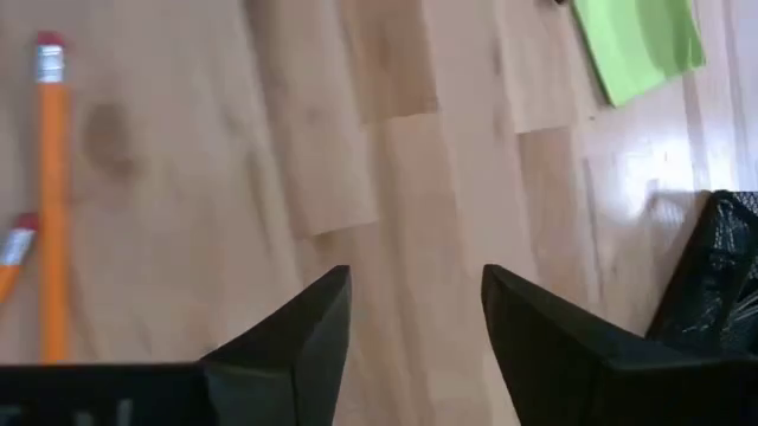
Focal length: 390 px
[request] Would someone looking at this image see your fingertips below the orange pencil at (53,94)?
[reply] Yes.
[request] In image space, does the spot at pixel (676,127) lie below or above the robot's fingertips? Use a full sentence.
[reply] The spot at pixel (676,127) appears above the robot's fingertips in the camera image.
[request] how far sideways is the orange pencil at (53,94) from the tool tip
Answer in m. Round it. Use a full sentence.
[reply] The arm's lateral step to align the jaws with the orange pencil at (53,94) is 0.14 metres to the left.
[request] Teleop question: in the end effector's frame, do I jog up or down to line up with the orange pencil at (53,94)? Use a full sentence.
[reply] In the gripper's own frame, pointing straight at the orange pencil at (53,94) requires the gripper to move up.
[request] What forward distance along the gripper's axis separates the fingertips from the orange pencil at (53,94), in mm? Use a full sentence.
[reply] Ignoring sideways offset, the orange pencil at (53,94) is ahead of the fingertips along the tool axis by 60 millimetres.
